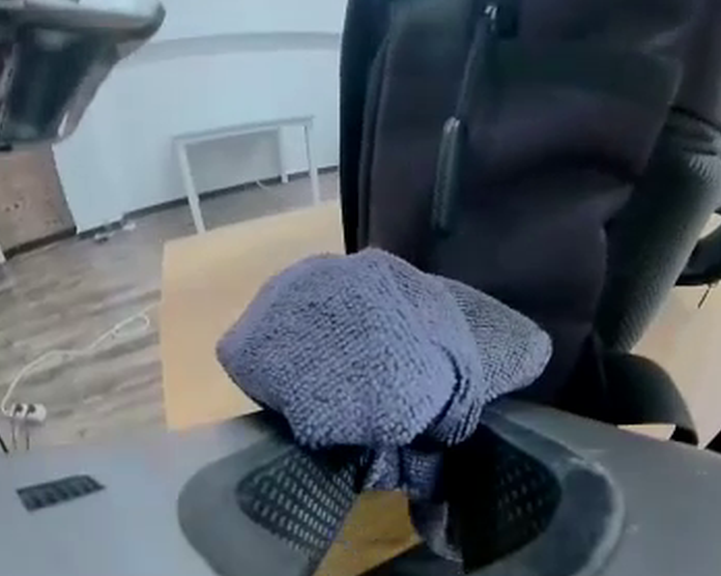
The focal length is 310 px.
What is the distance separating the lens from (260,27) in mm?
2239

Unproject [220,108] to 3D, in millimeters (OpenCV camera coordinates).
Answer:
(-1346, -1604, 2533)

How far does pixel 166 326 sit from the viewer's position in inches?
10.34

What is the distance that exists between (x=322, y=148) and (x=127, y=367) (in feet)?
9.100

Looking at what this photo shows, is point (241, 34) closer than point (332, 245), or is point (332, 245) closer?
point (332, 245)

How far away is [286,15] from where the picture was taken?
7.416 feet

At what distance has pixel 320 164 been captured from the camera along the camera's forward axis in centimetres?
329.9

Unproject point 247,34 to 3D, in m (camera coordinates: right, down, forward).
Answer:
(-1.104, -2.228, 2.237)

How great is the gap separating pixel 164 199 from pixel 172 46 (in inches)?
54.62

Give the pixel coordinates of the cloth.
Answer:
(369, 347)

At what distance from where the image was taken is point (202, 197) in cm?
290.6

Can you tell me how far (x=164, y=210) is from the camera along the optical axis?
2.784 meters

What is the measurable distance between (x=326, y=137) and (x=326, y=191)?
0.757 meters

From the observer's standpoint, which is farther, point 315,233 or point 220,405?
point 315,233

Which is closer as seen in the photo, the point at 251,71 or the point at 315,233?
the point at 315,233

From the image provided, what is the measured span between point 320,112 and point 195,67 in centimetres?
129.5

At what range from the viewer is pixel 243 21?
7.044 feet

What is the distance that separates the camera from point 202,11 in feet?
6.382
